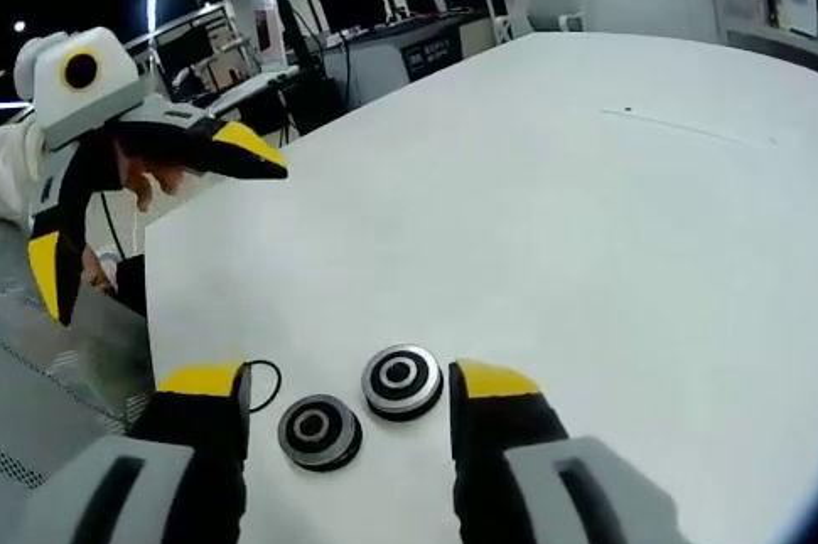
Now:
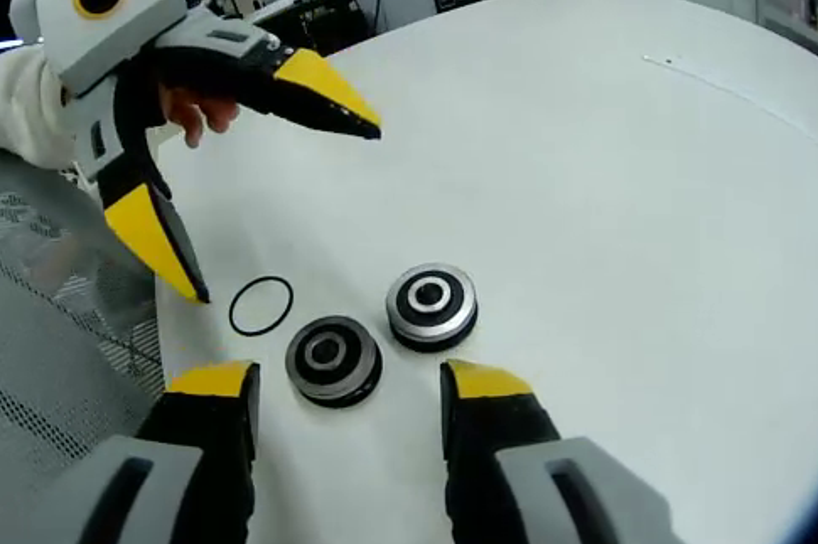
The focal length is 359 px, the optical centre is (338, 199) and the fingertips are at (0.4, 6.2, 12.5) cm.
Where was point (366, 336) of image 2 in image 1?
[346, 411]
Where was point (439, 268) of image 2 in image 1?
[406, 348]
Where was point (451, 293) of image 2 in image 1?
[417, 370]
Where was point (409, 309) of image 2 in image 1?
[381, 386]
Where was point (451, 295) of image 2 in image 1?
[417, 372]
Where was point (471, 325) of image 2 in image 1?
[437, 396]
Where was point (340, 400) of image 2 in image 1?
[327, 465]
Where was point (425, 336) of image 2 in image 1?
[397, 407]
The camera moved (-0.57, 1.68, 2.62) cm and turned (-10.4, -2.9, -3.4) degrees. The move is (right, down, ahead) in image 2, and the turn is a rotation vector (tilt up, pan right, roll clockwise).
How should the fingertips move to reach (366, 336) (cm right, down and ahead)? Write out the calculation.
In image 1: (346, 411)
Lens distortion: too large to triangulate
Depth by eye ≈ 15.2 cm
Right of the camera ≈ 1.3 cm
Down from the camera ≈ 6.1 cm
From the fingertips = (right, down, depth) − fingertips = (1.3, 6.1, 15.2) − (0.4, 6.2, 12.5) = (0.9, -0.1, 2.7) cm
Would the fingertips close on that exact spot? no
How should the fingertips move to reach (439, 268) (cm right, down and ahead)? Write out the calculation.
In image 1: (406, 348)
Lens distortion: small
Without the rotation = (406, 348) rotated by (10.4, 2.9, 3.4) degrees = (414, 281)
Parallax in x = 414 − 439 = -25 px
Pixels from centre = 414 − 338 = 76 px
Depth = (focal length × move right − pixels from centre × move ahead) / parallax = (359 × (-0.57) − 76 × 2.62) / (-25) = (-204.63 − 199.12) / (-25) = -403.75 / (-25) = 16.1 cm
Right of the camera ≈ 4.7 cm
Down from the camera ≈ 3.3 cm
From the fingertips = (right, down, depth) − fingertips = (4.7, 3.3, 16.1) − (0.4, 6.2, 12.5) = (4.3, -2.9, 3.6) cm
Would the fingertips close on that exact spot? no
